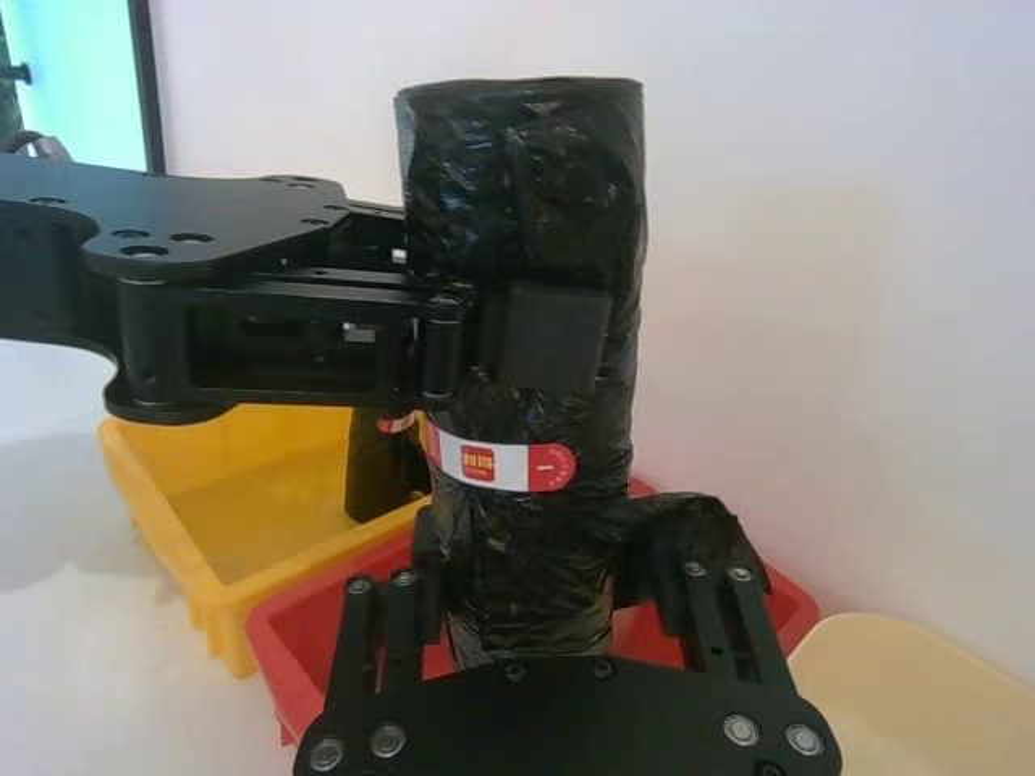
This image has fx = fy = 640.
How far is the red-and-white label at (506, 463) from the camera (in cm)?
14.6
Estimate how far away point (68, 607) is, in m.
0.348
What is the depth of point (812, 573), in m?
0.371
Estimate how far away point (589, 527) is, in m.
0.146
